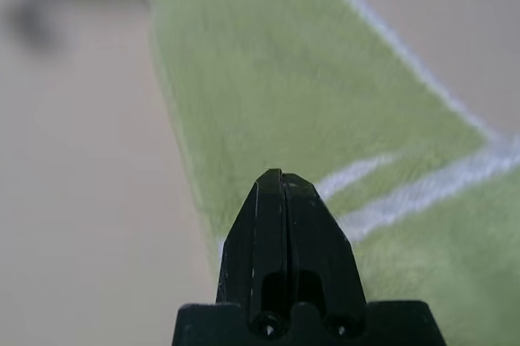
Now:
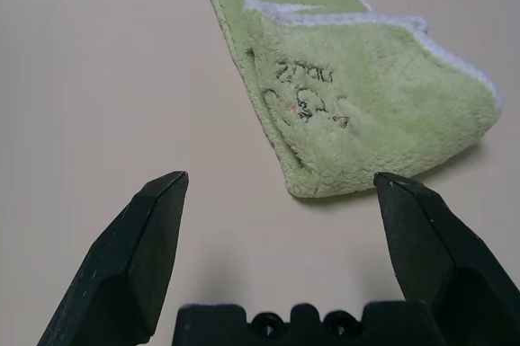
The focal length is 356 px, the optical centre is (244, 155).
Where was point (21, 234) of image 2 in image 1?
out of view
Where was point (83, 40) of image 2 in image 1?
out of view
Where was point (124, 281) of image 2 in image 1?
on the gripper
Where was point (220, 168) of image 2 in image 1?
out of view
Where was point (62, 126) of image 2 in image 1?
out of view
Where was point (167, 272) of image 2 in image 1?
on the gripper
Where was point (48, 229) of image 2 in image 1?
out of view
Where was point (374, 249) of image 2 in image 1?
out of view
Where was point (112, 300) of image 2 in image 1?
on the gripper
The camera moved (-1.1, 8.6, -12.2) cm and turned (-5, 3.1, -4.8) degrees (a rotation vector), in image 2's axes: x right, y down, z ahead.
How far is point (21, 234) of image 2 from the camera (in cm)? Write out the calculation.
In image 1: out of view, so can't triangulate
Estimated depth ≈ 16.7 cm
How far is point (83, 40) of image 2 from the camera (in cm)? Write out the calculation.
In image 1: out of view, so can't triangulate
Estimated depth ≈ 24.3 cm
